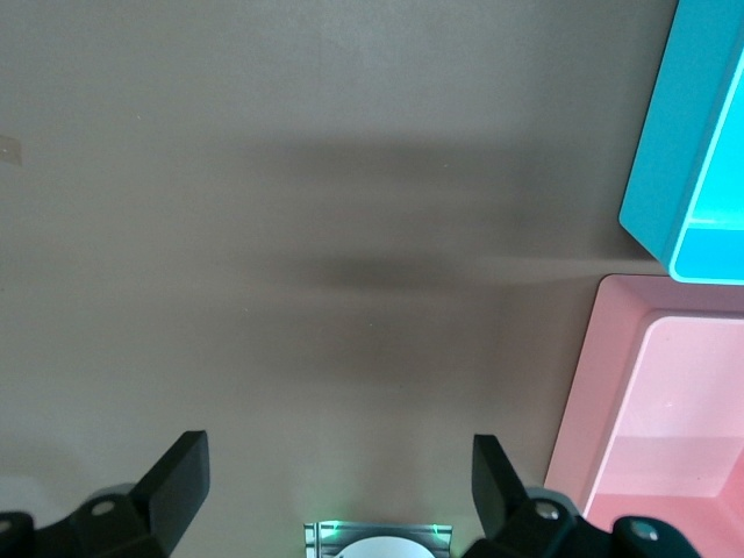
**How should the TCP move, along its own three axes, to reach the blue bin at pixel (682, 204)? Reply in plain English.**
For the tool tip to get to the blue bin at pixel (682, 204), move it 0.227 m right, 0.096 m up and 0.157 m forward.

